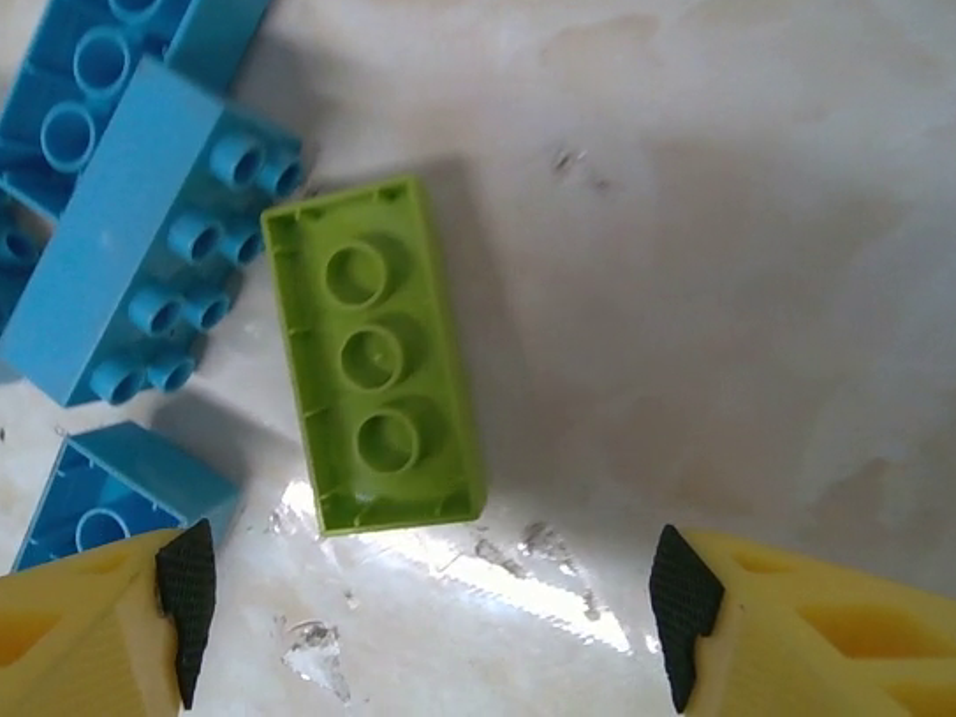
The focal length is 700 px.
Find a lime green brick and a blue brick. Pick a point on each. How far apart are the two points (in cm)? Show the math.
Lime green brick: at (393, 451), depth ≈ 13.4 cm
Blue brick: at (138, 275), depth ≈ 12.3 cm
Offset across the image ≈ 5.6 cm
Depth offset = 13.4 - 12.3 = 1.1 cm
Straight-line distance = √(offset across the image² + depth offset²) = √(5.6² + 1.1²) = 5.7 cm
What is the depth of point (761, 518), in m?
0.12
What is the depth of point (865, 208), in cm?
11.9
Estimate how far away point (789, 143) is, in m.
0.12
